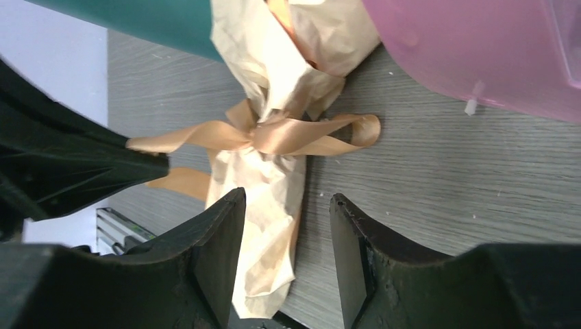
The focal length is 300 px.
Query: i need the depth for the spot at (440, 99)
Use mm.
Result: 192 mm
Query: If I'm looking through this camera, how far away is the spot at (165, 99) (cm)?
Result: 45.5 cm
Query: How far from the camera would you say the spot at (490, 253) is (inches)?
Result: 1.4 in
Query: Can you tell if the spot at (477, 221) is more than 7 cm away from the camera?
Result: yes
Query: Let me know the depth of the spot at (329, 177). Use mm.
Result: 253 mm
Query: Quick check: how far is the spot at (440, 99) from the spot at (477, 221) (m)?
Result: 0.080 m
